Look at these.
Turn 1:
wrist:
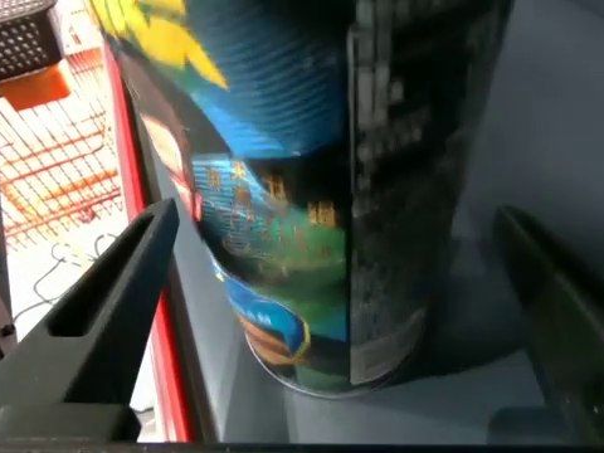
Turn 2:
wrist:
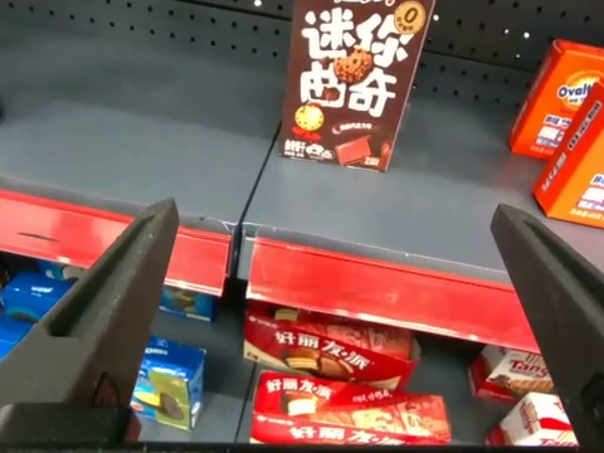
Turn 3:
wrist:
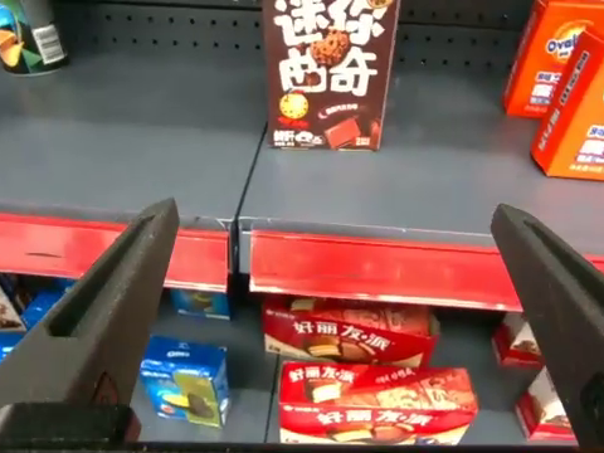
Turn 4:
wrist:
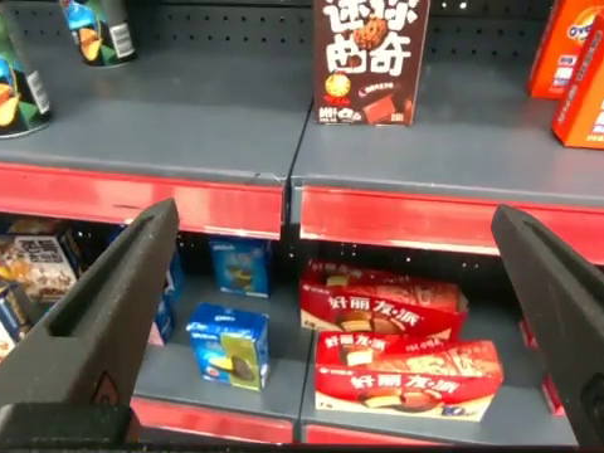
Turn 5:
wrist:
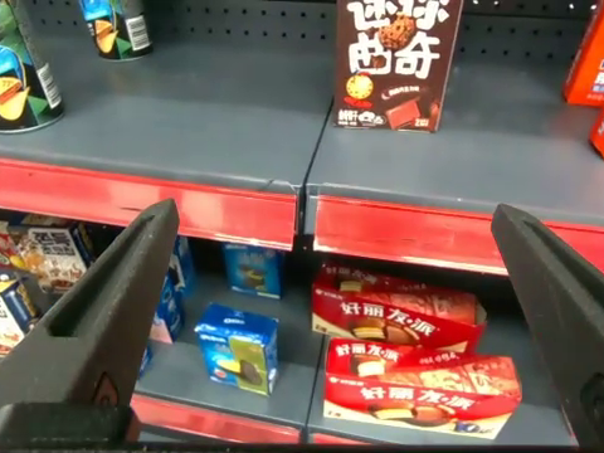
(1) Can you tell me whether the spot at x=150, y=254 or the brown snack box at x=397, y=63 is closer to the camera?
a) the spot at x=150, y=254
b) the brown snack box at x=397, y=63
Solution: a) the spot at x=150, y=254
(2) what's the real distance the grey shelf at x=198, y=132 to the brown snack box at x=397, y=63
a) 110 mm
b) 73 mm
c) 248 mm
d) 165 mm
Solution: d) 165 mm
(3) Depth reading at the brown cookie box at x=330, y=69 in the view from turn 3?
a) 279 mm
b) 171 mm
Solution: a) 279 mm
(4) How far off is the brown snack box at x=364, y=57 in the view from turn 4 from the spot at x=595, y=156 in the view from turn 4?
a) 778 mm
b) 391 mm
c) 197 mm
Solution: c) 197 mm
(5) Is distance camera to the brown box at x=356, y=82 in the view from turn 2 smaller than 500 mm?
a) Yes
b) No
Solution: a) Yes
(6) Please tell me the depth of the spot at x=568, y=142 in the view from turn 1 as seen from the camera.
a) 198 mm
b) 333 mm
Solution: a) 198 mm
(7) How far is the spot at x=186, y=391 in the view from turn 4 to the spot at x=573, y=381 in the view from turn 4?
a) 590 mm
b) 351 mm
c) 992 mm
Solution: a) 590 mm
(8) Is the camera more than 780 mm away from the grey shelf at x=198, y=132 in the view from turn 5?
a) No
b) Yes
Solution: a) No
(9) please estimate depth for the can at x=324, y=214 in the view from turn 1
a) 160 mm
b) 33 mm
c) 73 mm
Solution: c) 73 mm
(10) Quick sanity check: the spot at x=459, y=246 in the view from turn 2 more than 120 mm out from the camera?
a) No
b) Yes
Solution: b) Yes
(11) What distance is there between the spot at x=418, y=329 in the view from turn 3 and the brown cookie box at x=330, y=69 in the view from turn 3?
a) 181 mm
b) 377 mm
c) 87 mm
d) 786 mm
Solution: b) 377 mm
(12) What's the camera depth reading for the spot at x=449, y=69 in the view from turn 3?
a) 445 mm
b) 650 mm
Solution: a) 445 mm
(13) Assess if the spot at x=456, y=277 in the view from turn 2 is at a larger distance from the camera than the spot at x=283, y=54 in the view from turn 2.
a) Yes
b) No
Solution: b) No
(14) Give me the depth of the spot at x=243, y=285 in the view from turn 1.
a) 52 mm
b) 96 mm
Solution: b) 96 mm
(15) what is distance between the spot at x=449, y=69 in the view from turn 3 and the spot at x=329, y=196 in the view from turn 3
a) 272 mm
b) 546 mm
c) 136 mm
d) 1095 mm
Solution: a) 272 mm
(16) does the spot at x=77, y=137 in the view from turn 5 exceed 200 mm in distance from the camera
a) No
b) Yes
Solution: b) Yes
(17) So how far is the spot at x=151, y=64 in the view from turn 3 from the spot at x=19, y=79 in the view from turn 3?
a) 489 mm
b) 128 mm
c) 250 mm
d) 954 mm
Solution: b) 128 mm
